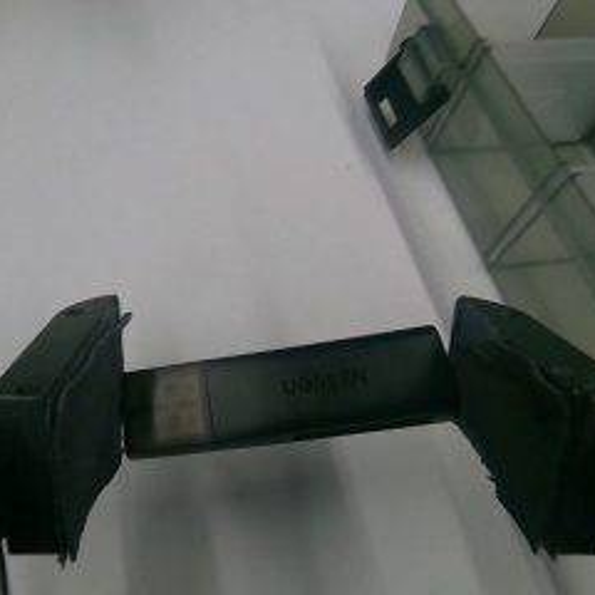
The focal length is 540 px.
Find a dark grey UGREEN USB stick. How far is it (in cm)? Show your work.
Pixel: (370, 383)
Endpoints: (124, 421), (450, 371)
Span in pixels = sqrt((450 - 124)^2 + (421 - 371)^2) = 330 px
True span ≈ 5.2 cm
Depth = focal length * true span / span in pixels = 540 * 5.2 / 330 = 8.5 cm
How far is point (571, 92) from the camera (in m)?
0.173
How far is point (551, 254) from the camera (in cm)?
13.4
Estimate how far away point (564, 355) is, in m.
0.069
